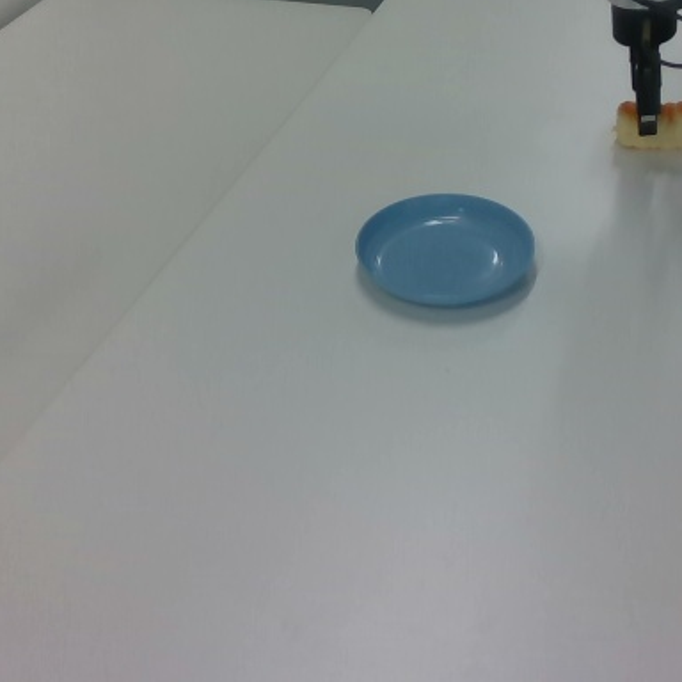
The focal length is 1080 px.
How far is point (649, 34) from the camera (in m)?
1.26
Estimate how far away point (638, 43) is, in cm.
126.9
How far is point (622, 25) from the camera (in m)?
1.27
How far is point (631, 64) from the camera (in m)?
1.30
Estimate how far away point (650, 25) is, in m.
1.25
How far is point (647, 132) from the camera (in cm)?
132.5
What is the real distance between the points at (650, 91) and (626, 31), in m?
0.08
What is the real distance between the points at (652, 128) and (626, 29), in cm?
13.1
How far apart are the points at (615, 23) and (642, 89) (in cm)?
8.5
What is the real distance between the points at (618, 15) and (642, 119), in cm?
13.6
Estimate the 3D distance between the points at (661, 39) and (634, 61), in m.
0.05
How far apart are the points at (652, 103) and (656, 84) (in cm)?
3.4
